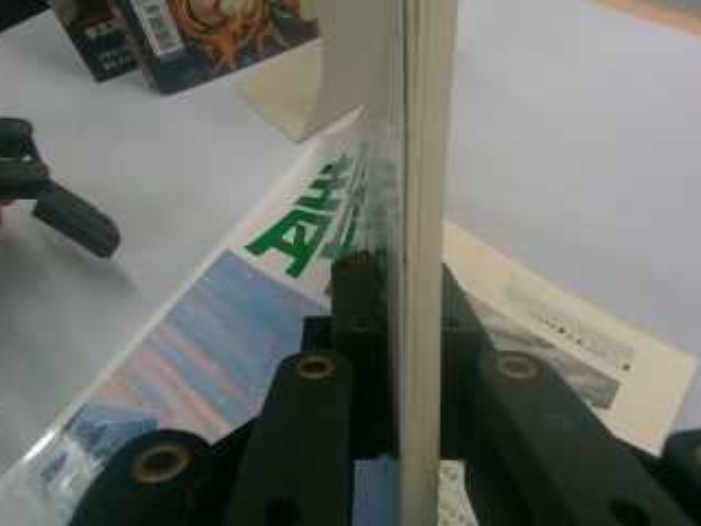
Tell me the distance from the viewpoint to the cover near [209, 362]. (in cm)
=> About 21.6 centimetres from the camera.
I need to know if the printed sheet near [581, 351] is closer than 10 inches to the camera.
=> yes
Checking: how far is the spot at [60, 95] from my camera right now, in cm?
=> Estimated at 34.9 centimetres.
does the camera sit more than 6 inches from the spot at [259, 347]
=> yes
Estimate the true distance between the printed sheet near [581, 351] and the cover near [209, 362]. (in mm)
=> Straight line: 163 millimetres.
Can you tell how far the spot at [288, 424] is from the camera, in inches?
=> Approximately 2.4 inches.
